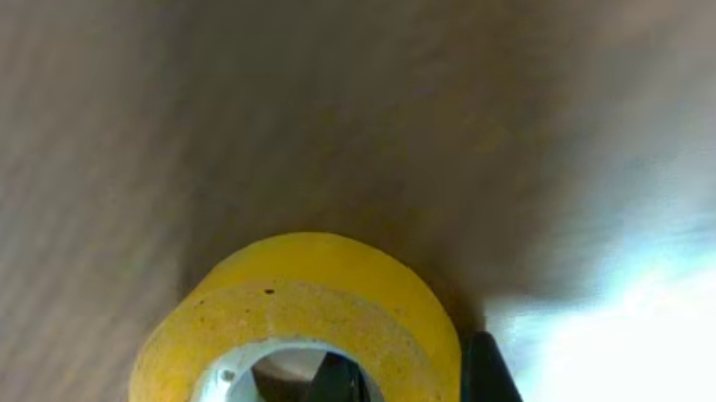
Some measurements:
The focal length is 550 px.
**Checking: how far is the surface at (609, 283) from my camera right now? Use centimetres. Answer in JSON.**
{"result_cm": 8.8}

**What's the distance from my viewpoint to the tape roll at pixel (280, 347)? Use centimetres. Answer in JSON.**
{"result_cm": 8.9}

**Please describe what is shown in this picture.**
A yellow ring-shaped roll with a pale inner core is seen close up between dark gripper fingers, above a blurred brown surface with a bright glare on the right.

**What is the distance between the camera and the surface at (305, 291)? Use centimetres. Answer in JSON.**
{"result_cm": 8.3}

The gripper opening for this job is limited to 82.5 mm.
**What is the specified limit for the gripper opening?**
The gripper opening is limited to 82.5 mm.

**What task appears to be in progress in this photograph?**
Grasping a yellow tape roll

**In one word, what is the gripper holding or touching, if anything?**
Roll

**The tape roll at pixel (280, 347) is how far from the surface at (609, 283)? Use centimetres. Answer in JSON.**
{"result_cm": 5.5}

